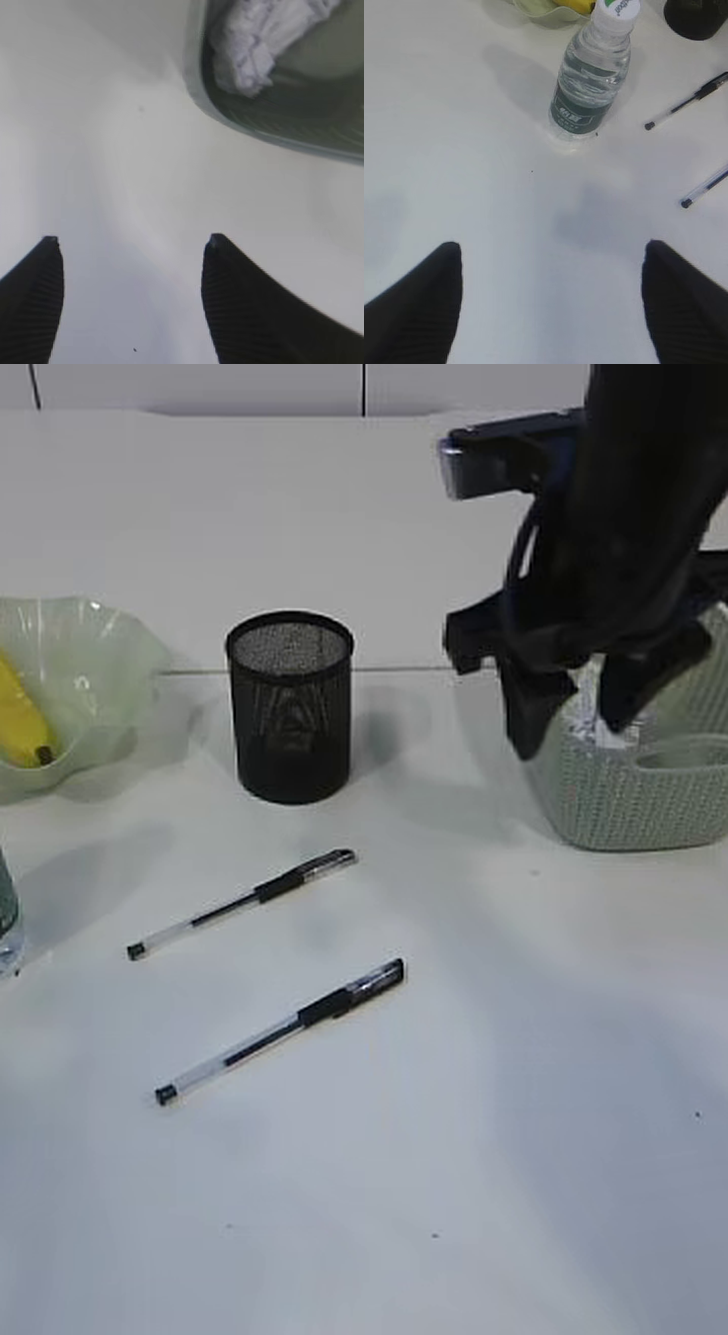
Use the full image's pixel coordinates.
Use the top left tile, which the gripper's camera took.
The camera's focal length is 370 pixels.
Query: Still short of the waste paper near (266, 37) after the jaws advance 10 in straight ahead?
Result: No
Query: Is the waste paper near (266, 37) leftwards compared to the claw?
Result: No
